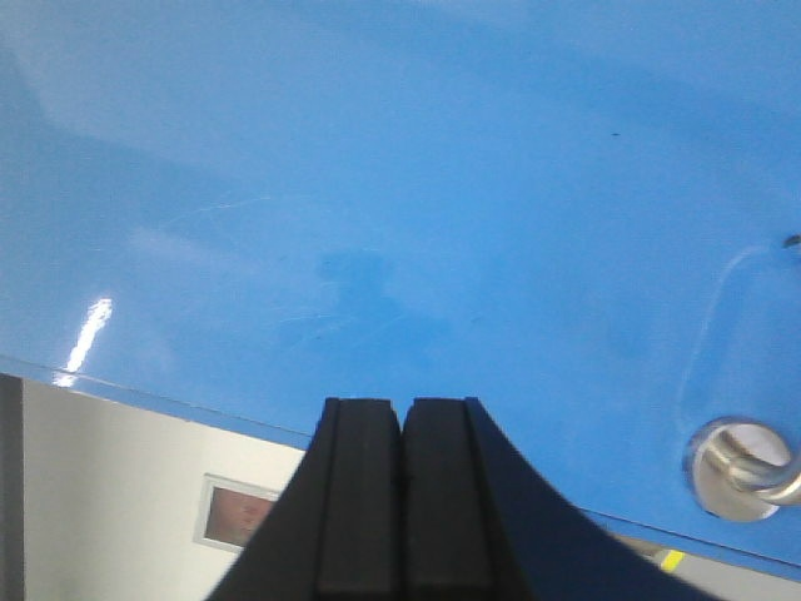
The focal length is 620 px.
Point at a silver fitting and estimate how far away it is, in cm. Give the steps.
Location: (750, 466)
Edge pixels: (742, 418), (742, 522)
Span in pixels = 522 − 418 = 104 px
Real span ≈ 4.5 cm
Distance = focal length × real span / span in pixels = 620 × 4.5 / 104 = 26.8 cm
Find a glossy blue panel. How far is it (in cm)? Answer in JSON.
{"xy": [401, 189], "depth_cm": 27.4}
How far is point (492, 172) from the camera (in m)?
0.264
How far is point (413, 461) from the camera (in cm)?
8.9
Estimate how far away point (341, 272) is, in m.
0.271
